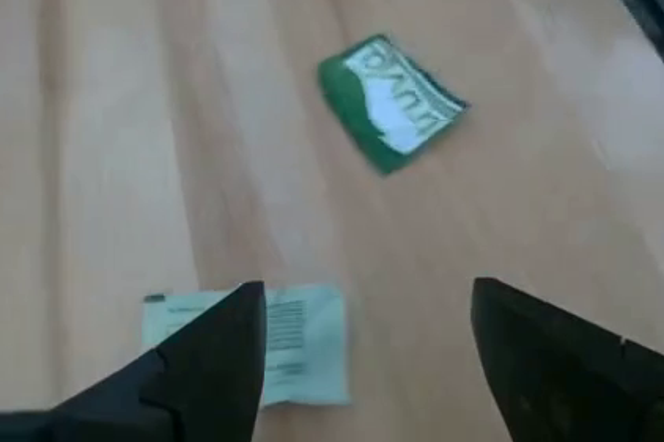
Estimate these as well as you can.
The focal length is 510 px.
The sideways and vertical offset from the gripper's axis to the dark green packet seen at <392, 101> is 2 centimetres right and 3 centimetres up.
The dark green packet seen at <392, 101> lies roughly 10 centimetres from the fingertips.
